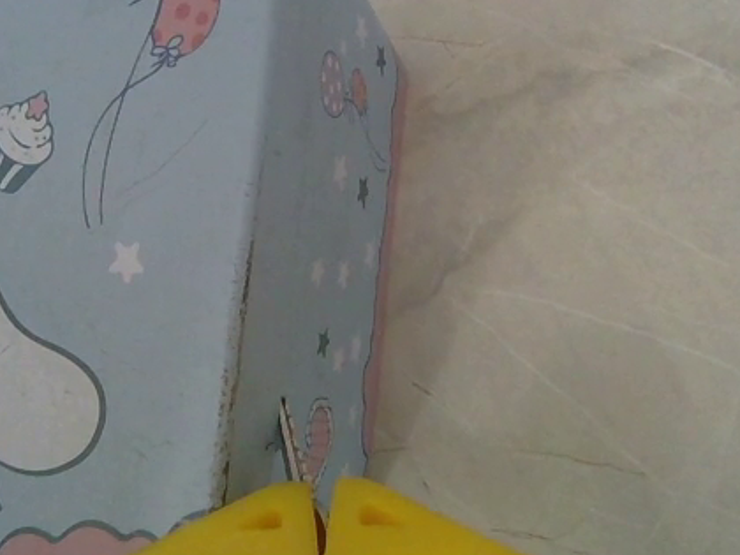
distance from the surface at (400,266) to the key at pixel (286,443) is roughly 2.5 in
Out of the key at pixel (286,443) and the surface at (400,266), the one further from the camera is the surface at (400,266).
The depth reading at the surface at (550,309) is 6.0 in.
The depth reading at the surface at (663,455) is 5.6 in.
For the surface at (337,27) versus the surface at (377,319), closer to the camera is the surface at (337,27).
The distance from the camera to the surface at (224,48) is 4.0 in.
